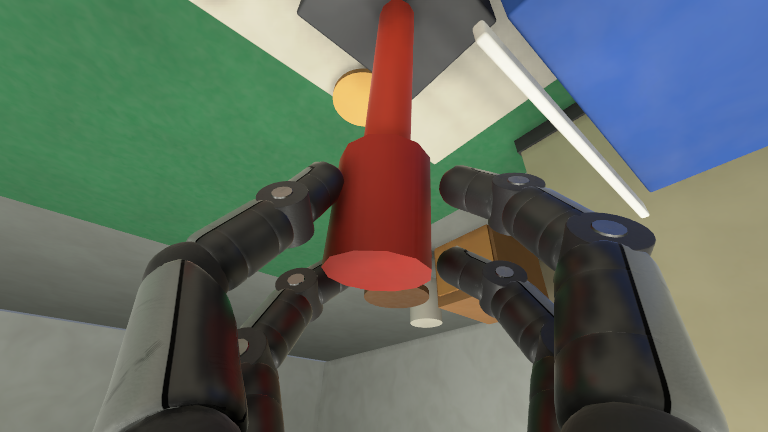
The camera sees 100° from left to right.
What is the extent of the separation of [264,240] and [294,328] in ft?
0.126

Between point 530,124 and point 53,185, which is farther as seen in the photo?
point 53,185

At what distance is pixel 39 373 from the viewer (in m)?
3.728

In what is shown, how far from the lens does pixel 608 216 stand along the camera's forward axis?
0.080 meters

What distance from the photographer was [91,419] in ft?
12.592

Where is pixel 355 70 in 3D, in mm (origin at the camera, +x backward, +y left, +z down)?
(-286, 25, -128)

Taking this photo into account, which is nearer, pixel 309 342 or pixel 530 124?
pixel 530 124

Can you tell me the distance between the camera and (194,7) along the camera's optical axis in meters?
1.029

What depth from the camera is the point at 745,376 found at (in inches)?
27.85

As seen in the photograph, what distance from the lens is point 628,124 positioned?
0.725 ft

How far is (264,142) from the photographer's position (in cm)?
150.0

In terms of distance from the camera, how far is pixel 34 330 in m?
3.843

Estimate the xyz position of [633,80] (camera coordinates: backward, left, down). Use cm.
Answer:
(-19.4, -14.9, -8.1)

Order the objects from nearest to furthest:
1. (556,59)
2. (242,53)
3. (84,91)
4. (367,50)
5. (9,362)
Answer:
(556,59), (367,50), (242,53), (84,91), (9,362)

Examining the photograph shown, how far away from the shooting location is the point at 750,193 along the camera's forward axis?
81.0cm

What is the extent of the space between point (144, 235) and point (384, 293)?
5.545 ft

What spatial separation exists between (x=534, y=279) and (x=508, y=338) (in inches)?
65.51

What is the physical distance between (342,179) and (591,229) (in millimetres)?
80

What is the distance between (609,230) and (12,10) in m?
1.713

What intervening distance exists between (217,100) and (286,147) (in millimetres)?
334

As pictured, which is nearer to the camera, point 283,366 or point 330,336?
point 330,336

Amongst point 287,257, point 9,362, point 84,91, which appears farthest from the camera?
point 9,362

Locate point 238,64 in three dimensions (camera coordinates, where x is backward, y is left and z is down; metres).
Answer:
(-1.185, 0.530, -0.552)
